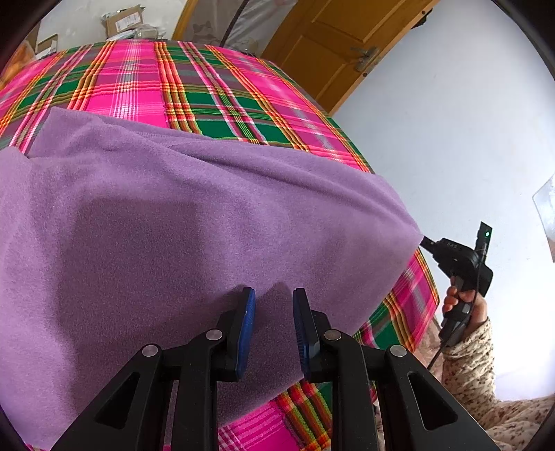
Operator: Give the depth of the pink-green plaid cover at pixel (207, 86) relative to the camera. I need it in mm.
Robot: Approx. 243 mm.
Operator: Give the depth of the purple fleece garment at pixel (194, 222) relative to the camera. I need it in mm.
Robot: Approx. 128 mm.
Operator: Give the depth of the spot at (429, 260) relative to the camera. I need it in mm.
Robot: Approx. 991 mm.
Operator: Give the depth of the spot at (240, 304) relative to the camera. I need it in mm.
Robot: Approx. 101 mm.
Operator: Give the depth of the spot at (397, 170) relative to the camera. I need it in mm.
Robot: Approx. 1055 mm.
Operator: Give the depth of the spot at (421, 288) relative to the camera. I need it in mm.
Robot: Approx. 252 mm.
